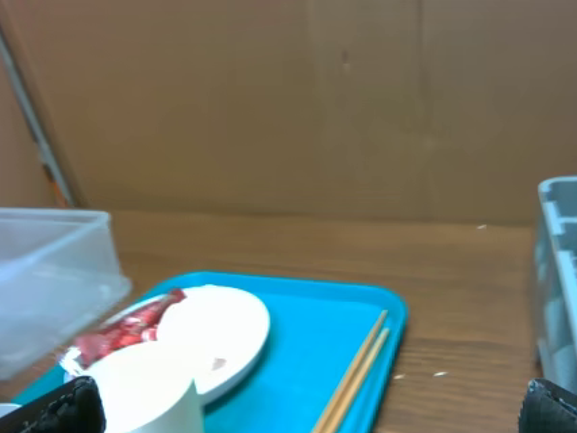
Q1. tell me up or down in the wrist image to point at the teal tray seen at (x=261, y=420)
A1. down

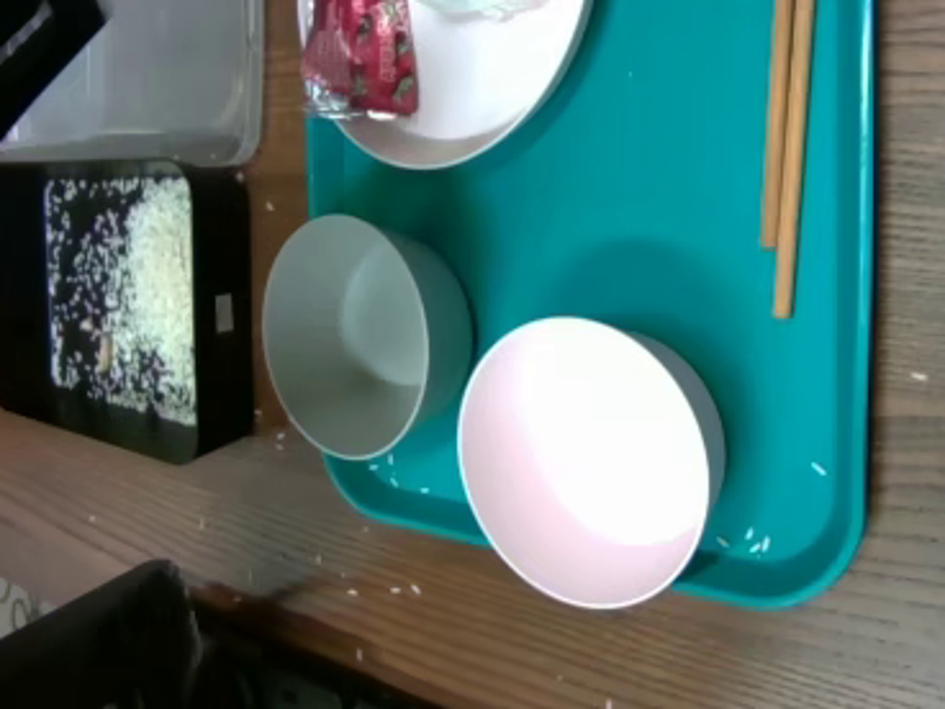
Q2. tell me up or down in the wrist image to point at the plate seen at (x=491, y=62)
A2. up

